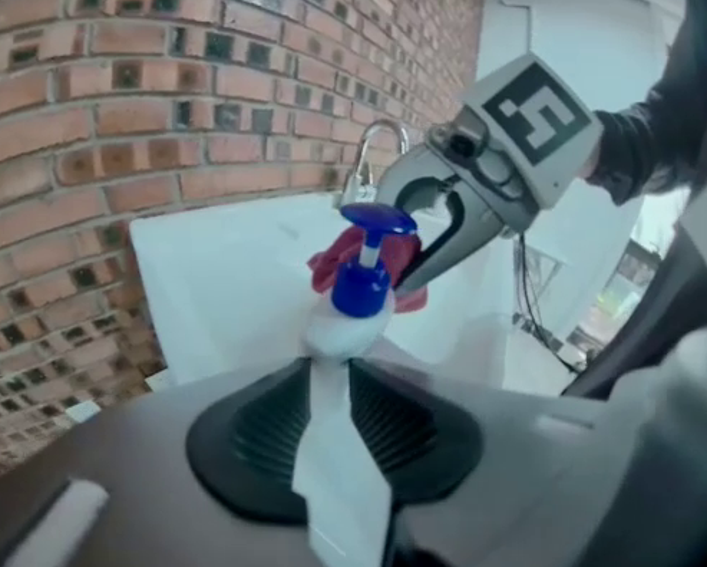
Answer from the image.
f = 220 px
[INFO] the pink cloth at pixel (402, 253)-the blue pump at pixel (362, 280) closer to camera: the blue pump
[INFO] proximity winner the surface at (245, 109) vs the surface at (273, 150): the surface at (245, 109)
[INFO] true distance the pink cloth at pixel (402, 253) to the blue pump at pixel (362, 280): 4.9 centimeters
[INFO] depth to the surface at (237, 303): 25.7 centimeters
